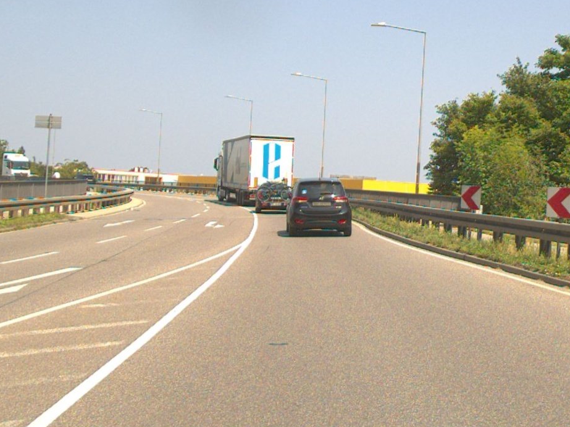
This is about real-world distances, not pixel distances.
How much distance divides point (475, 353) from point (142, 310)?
14.9 feet

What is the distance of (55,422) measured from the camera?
6467 mm

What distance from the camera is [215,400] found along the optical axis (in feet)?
23.3

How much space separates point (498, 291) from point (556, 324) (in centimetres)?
327

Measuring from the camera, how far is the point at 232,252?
870 inches

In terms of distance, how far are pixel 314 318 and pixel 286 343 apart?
1928 mm

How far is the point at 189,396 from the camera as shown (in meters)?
7.20

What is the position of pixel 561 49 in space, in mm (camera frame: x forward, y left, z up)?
(47364, -13430, 7627)

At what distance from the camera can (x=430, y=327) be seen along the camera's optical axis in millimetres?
10496

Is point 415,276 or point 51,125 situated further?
point 51,125

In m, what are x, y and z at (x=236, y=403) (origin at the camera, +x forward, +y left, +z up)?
(6.94, 0.32, -1.24)

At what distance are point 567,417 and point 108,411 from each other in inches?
119

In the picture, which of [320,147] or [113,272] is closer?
[113,272]

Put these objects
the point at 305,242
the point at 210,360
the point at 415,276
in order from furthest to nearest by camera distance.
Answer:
the point at 305,242, the point at 415,276, the point at 210,360

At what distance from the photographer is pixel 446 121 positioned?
47883 mm

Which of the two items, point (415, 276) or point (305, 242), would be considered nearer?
point (415, 276)

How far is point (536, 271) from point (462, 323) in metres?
5.44

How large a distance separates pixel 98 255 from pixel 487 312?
37.0 feet

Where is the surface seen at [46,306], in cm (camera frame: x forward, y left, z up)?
(1242, 285, -106)

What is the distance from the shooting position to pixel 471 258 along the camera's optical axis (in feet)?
62.9

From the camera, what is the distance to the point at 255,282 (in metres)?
15.3

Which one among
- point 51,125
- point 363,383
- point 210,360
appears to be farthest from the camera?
point 51,125

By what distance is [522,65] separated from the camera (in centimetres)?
4401
